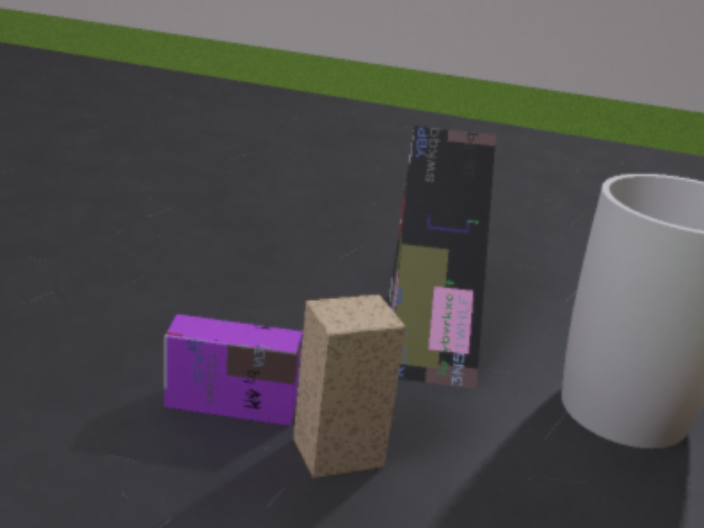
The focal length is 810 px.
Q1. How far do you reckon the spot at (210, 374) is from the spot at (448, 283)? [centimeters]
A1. 18.3 cm

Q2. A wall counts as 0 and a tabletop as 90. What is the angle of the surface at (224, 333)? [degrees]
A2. 89°

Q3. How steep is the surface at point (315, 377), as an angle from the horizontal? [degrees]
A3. 89°

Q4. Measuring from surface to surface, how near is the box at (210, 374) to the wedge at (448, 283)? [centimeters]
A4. 7.1 cm

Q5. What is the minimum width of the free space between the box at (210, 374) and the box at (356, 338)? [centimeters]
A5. 1.2 cm

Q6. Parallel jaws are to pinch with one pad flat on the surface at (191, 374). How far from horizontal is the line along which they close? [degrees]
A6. 0°

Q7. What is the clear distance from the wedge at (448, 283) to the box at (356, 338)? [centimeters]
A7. 6.3 cm

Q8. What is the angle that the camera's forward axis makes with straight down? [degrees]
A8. 65°

